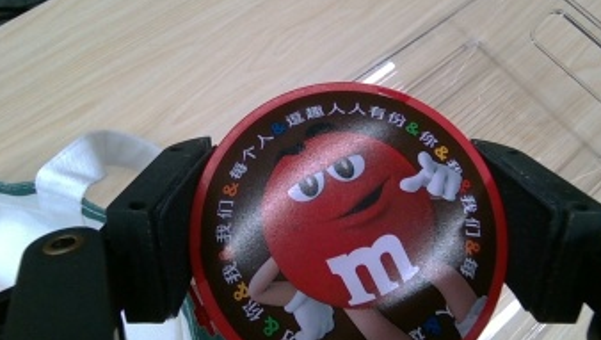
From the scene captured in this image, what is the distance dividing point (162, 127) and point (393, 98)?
0.245 meters

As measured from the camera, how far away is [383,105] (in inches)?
3.38

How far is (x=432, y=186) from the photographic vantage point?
3.24 inches

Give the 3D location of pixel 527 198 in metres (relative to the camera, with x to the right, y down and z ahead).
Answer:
(0.047, 0.006, 0.078)

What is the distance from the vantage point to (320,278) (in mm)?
79

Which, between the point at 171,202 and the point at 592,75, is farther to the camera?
the point at 592,75

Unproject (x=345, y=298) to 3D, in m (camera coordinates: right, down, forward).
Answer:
(0.009, 0.026, 0.078)

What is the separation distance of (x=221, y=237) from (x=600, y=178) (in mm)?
321

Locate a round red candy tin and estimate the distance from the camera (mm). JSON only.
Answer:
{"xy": [349, 235], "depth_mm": 80}

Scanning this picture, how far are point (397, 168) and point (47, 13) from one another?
0.370m

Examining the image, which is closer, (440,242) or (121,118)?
(440,242)

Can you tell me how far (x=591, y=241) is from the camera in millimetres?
69

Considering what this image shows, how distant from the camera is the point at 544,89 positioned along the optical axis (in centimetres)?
31.1

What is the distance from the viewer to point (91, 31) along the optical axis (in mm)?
326

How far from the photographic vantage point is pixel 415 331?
0.076 m

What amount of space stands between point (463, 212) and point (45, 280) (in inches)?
3.06

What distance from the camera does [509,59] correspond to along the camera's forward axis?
320 mm
